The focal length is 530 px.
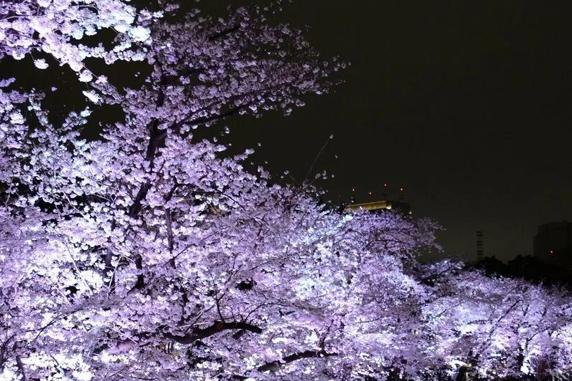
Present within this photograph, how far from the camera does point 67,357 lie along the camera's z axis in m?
7.69

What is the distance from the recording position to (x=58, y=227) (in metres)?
9.17

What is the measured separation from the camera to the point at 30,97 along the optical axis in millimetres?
10930

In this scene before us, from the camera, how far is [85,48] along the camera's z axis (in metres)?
6.93

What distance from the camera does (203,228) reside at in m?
11.1

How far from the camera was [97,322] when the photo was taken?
7640mm

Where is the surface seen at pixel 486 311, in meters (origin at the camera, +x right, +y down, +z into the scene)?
(11.60, 7.02, 29.85)

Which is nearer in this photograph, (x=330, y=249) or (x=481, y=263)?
(x=330, y=249)

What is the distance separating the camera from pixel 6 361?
7.63 meters

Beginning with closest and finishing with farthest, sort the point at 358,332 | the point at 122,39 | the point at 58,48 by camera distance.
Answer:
the point at 58,48 < the point at 122,39 < the point at 358,332

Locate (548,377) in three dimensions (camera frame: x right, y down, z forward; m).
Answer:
(21.04, 15.03, 40.85)

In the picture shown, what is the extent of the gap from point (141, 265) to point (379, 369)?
13960 mm

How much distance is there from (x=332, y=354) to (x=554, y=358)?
99.7 ft

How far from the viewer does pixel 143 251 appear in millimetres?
9580

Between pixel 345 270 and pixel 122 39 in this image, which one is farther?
pixel 345 270

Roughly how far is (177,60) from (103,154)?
7.99ft

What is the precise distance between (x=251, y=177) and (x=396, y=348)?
33.0ft

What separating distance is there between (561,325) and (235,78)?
33.1 m

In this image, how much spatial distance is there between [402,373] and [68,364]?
22.0 meters

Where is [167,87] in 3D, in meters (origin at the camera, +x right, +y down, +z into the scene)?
(-2.36, -2.02, 10.75)

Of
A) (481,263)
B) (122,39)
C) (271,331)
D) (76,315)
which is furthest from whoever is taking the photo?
(481,263)

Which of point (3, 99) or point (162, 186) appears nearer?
point (3, 99)

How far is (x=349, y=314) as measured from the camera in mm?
15284
